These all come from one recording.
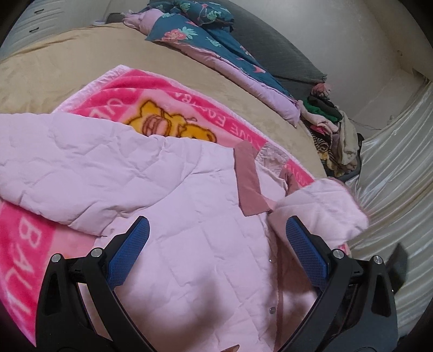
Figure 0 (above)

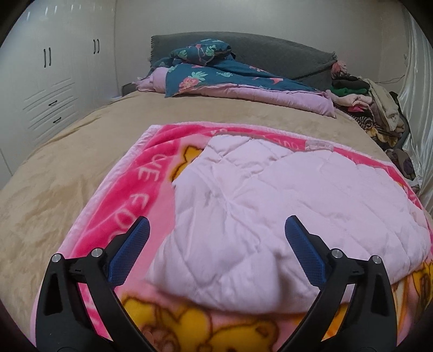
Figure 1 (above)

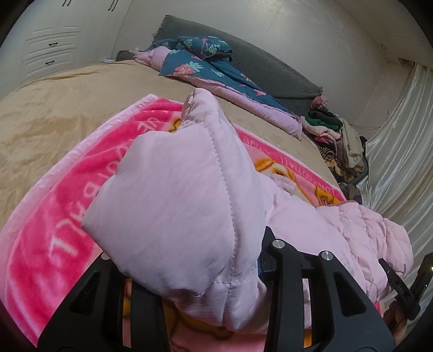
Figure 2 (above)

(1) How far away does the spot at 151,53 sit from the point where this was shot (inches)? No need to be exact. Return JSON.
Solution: {"estimate_in": 43}
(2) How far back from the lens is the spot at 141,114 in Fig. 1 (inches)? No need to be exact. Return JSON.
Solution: {"estimate_in": 30}
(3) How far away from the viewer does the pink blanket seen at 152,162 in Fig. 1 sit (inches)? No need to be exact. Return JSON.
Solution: {"estimate_in": 15}
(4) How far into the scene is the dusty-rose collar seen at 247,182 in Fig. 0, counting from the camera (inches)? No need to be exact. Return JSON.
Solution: {"estimate_in": 13}
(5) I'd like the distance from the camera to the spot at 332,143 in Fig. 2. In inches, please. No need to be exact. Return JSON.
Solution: {"estimate_in": 58}
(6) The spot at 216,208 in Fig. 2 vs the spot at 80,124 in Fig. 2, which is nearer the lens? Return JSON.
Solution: {"estimate": "spot at 216,208 in Fig. 2"}
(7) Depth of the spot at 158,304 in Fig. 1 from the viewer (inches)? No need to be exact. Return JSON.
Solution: {"estimate_in": 6}
